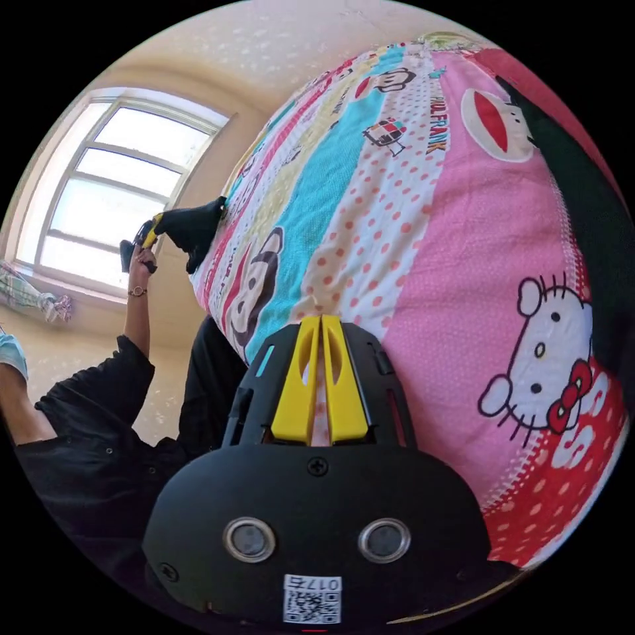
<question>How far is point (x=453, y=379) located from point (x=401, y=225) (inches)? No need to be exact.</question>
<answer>approximately 3 inches</answer>
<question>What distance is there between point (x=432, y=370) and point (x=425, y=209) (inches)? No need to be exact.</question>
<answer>approximately 3 inches</answer>
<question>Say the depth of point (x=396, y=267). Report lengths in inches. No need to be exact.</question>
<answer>approximately 4 inches</answer>
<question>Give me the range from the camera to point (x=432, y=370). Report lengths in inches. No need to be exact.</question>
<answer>approximately 3 inches</answer>
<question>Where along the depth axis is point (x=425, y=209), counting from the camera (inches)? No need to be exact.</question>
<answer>approximately 3 inches</answer>
